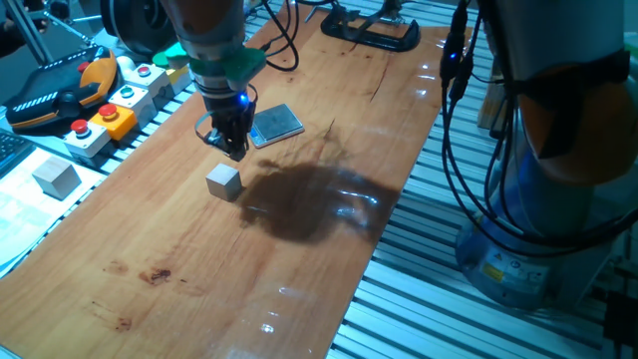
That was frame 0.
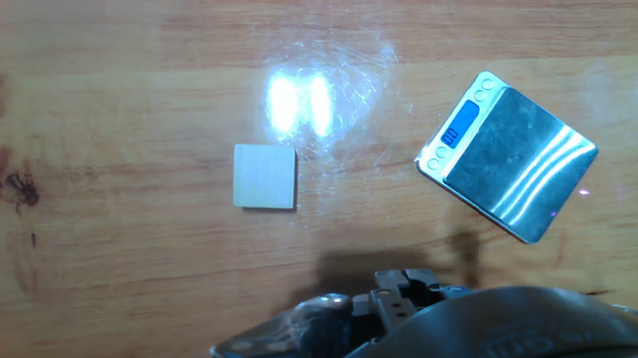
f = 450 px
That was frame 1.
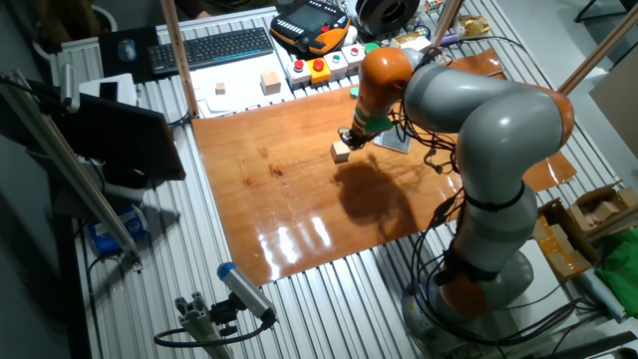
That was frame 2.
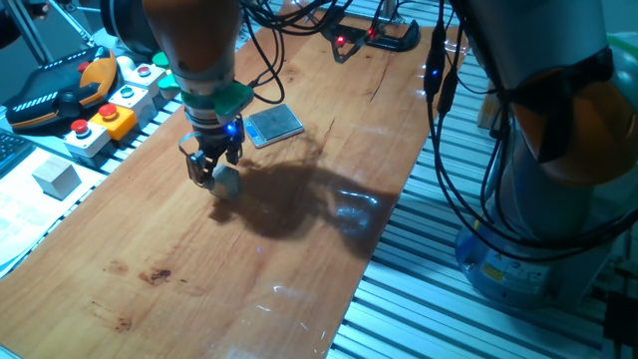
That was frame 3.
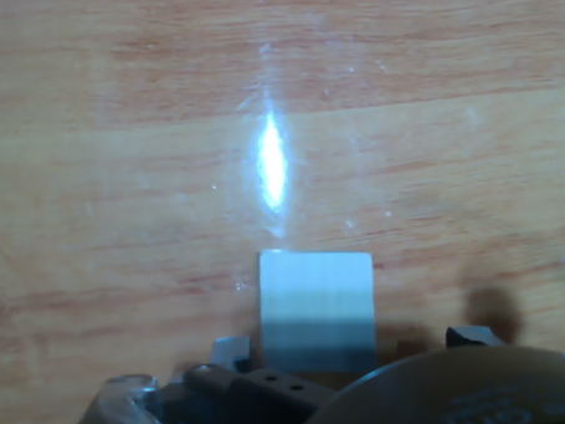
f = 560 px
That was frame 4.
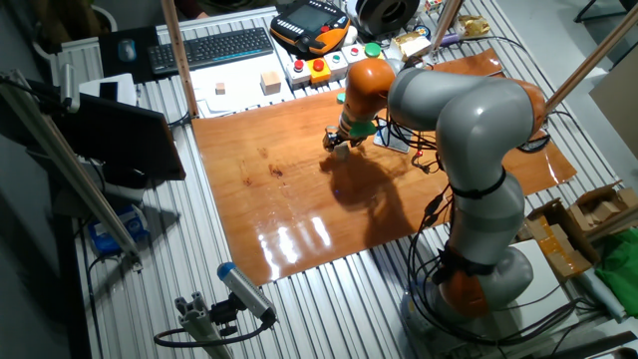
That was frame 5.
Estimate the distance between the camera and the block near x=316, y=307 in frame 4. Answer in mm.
289
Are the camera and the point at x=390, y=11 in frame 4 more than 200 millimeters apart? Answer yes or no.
yes
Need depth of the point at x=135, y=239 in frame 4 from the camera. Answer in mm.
290
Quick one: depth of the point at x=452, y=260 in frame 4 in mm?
293
